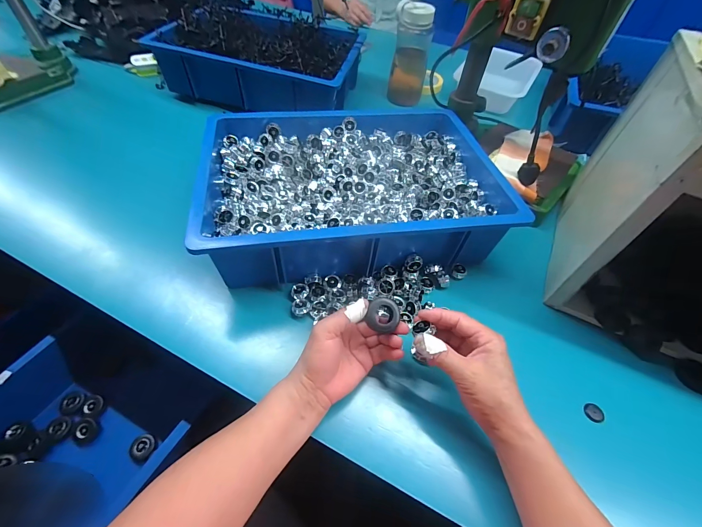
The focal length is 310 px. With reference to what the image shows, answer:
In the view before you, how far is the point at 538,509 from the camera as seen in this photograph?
265 millimetres

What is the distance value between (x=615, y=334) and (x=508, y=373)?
269 millimetres

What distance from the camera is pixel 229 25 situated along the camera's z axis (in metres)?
0.816

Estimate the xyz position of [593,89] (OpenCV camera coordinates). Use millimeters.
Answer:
(690, -495, 888)

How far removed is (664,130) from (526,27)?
272 mm

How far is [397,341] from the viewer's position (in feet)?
1.106

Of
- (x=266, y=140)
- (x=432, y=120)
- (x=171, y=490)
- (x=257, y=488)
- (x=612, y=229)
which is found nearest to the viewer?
(x=171, y=490)

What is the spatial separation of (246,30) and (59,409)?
3.114 ft

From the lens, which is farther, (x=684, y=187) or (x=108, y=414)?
(x=108, y=414)

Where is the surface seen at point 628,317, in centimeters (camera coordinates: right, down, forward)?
(38.6, 7.5, 43.5)

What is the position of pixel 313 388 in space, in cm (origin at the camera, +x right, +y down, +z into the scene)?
(-3.8, 12.8, 31.9)

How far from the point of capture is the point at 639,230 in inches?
13.23

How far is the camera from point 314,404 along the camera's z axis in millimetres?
321

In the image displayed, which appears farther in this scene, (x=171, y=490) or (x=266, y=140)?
(x=266, y=140)

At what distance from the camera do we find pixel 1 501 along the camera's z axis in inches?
21.47

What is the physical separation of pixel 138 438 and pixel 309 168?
0.547 meters

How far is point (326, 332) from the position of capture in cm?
32.2

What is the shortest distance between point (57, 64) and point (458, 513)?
121.7 cm

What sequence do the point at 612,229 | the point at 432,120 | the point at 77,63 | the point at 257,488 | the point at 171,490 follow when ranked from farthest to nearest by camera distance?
the point at 77,63 → the point at 432,120 → the point at 612,229 → the point at 257,488 → the point at 171,490

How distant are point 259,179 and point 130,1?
0.970m

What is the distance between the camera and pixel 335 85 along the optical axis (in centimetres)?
67.3

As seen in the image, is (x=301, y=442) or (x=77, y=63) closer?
(x=301, y=442)

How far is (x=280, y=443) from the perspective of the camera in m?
0.301
